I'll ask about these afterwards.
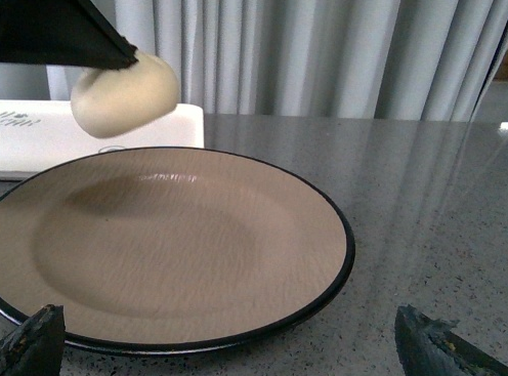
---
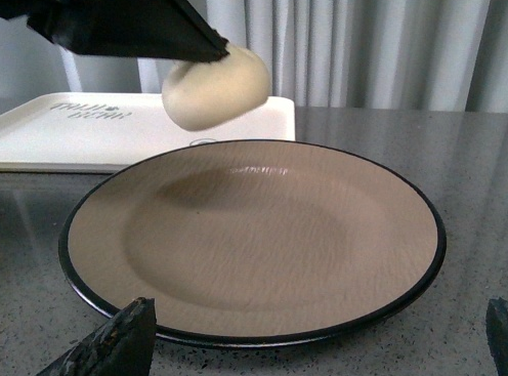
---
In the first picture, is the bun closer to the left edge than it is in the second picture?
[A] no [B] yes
[B] yes
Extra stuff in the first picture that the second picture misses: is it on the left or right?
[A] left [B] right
[B] right
